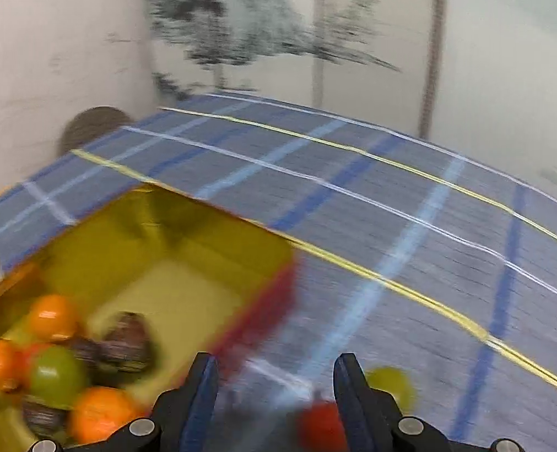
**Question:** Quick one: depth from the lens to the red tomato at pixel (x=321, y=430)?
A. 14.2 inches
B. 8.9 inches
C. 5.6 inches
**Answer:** C.

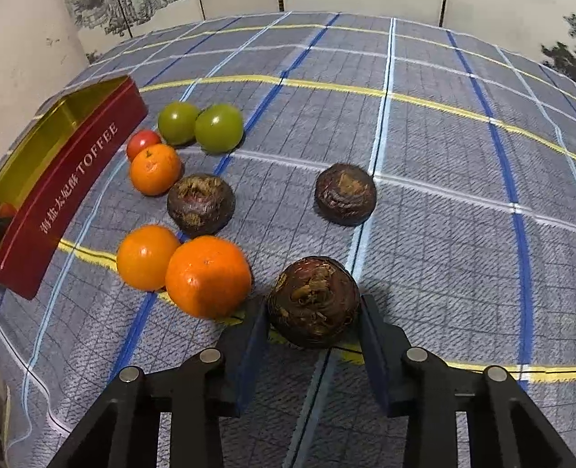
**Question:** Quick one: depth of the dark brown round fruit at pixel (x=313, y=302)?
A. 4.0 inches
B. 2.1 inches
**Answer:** A.

